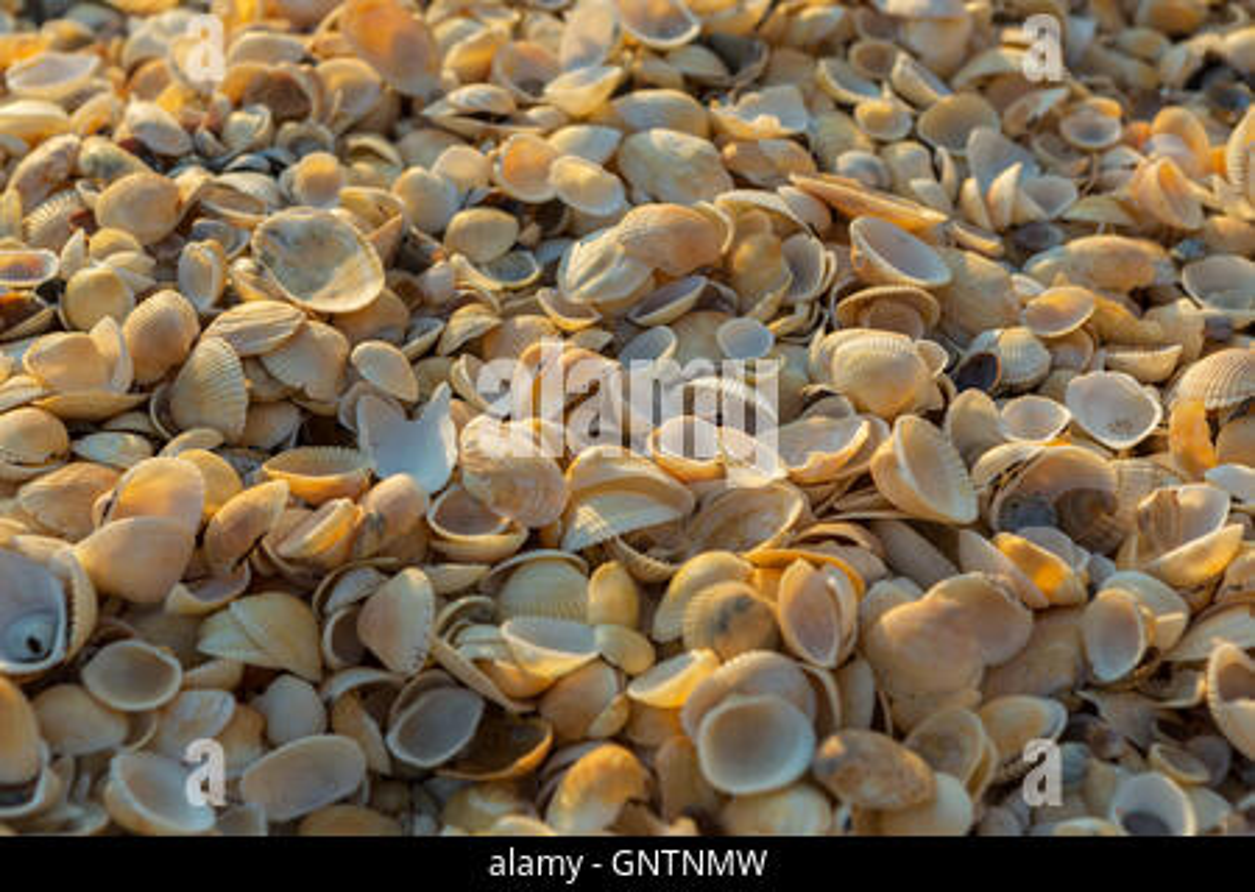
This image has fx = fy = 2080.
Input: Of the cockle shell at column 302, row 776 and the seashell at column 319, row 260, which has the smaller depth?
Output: The cockle shell
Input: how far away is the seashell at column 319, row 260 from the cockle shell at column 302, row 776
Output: Roughly 12.5 centimeters
